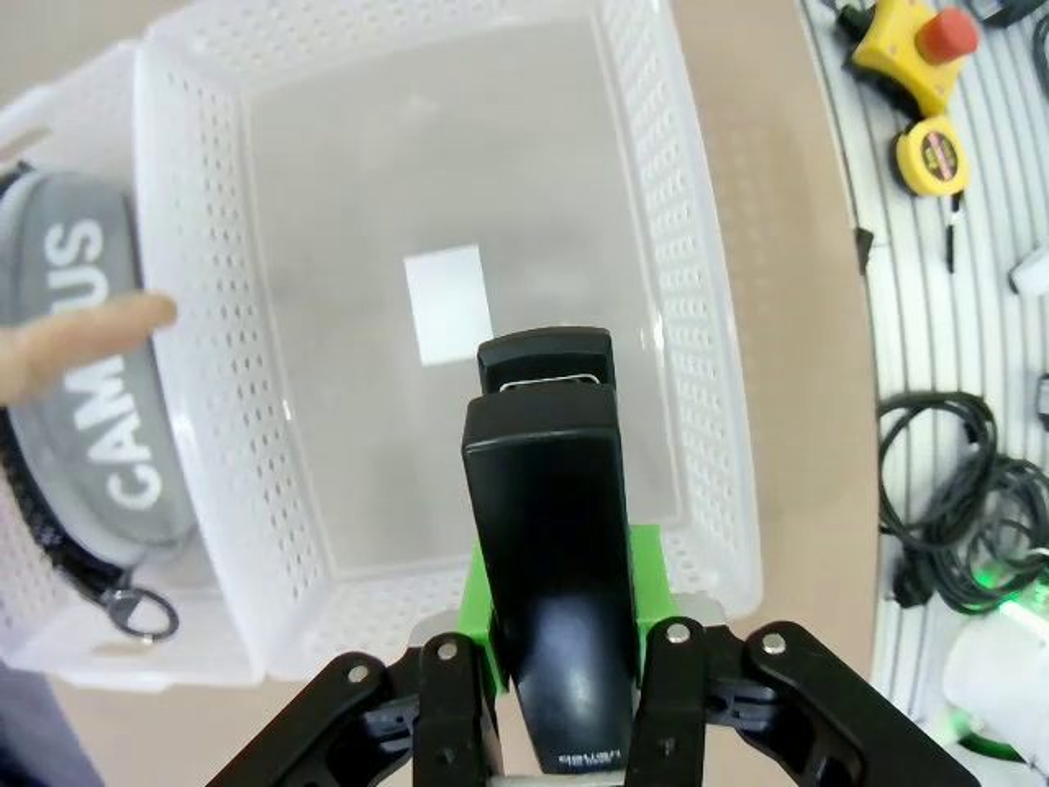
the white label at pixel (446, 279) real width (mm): 35
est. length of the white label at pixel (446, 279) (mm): 51
